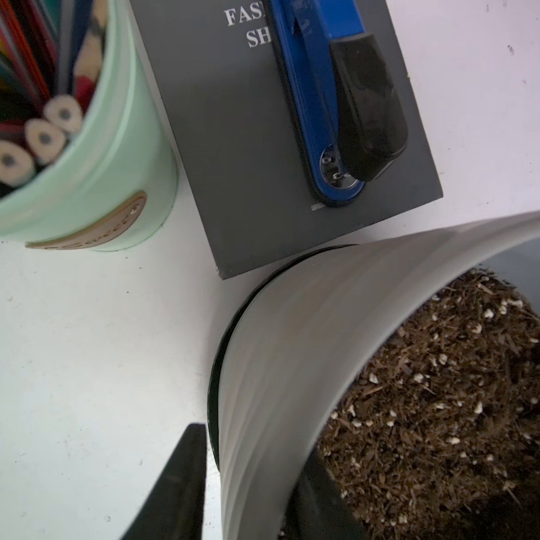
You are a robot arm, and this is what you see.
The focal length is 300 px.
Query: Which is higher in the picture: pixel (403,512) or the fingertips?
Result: the fingertips
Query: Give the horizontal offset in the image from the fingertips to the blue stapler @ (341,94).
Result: 0.049 m to the right
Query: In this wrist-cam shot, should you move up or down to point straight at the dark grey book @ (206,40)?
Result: up
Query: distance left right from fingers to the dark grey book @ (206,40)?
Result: 0.024 m to the left
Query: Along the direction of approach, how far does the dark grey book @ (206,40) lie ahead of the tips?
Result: approx. 0.173 m
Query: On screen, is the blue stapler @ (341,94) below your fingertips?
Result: no
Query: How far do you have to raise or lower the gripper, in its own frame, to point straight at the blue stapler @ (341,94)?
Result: 0.092 m up
